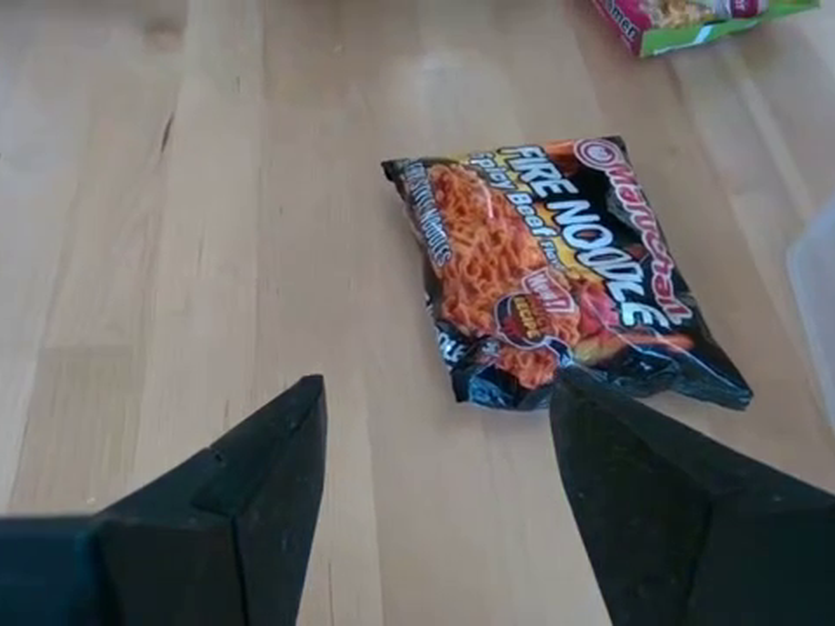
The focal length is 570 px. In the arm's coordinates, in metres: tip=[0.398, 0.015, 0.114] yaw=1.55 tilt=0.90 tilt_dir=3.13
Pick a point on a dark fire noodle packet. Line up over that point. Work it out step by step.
Dark fire noodle packet: pixel (562, 268)
Spot straight below the gripper: (410, 523)
Error right in the picture ~ 0.060 m
Error up in the picture ~ 0.086 m
Picture right, in the arm's axes = (cos(yaw), sin(yaw)) = (cos(1.55), sin(1.55)) = (0.021, 1.000)
Picture up, in the arm's axes = (-sin(yaw), cos(yaw)) = (-1.000, 0.021)
Move = error right * picture right + error up * picture up = 0.060 * (0.021, 1.000) + 0.086 * (-1.000, 0.021) = (-0.085, 0.062) m
Goal = tip + move = (0.398, 0.015) + (-0.085, 0.062) = (0.313, 0.077) m
Distance to move = sqrt((-0.085)**2 + 0.062**2) = 0.105 m
Lined up before the move (within 0.02 m)? 0.105 >= 0.02, so no
